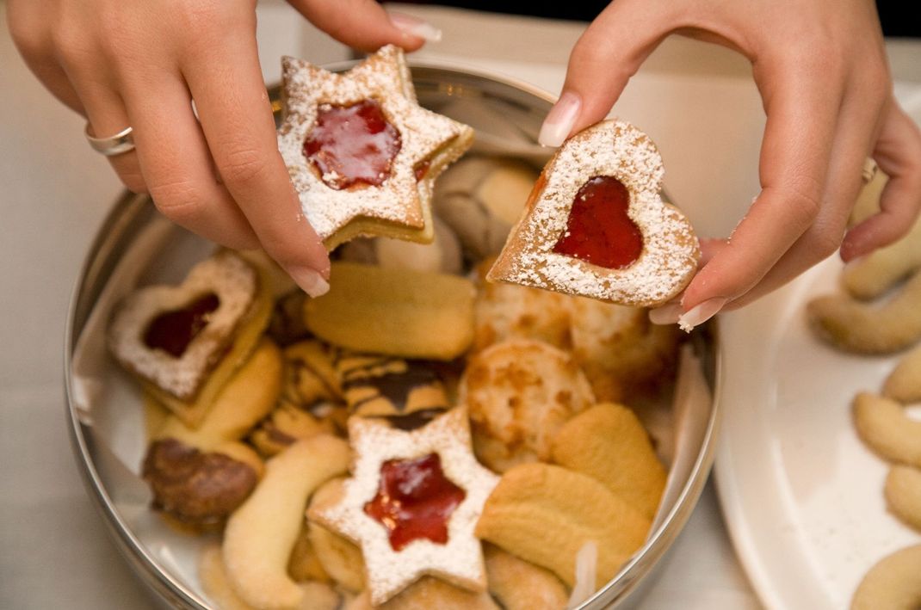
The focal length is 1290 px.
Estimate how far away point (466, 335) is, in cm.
39.1
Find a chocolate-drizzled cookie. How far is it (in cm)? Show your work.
Position in the image: (391, 387)
Edges: (339, 375), (448, 401)
Apparent size = √((448 − 339)² + (401 − 375)²) = 112 px
Real size ≈ 3.4 cm
Depth = focal length × real size ÷ apparent size = 1290 × 3.4 ÷ 112 = 39.2 cm
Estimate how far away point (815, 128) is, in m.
0.322
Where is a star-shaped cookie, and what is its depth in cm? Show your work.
Position in the image: (368, 143)
Edges: (300, 60), (422, 242)
Apparent size = √((422 − 300)² + (242 − 60)²) = 219 px
Real size ≈ 5.9 cm
Depth = focal length × real size ÷ apparent size = 1290 × 5.9 ÷ 219 = 34.8 cm
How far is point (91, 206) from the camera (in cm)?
43.3
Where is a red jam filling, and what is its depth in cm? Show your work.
Position in the image: (415, 501)
Edges: (393, 549), (435, 453)
Apparent size = √((435 − 393)² + (549 − 453)²) = 105 px
Real size ≈ 2.9 cm
Depth = focal length × real size ÷ apparent size = 1290 × 2.9 ÷ 105 = 35.6 cm
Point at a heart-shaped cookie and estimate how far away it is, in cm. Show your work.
Position in the image: (602, 224)
Edges: (489, 272), (673, 207)
Apparent size = √((673 − 489)² + (272 − 207)²) = 195 px
Real size ≈ 4.9 cm
Depth = focal length × real size ÷ apparent size = 1290 × 4.9 ÷ 195 = 32.4 cm
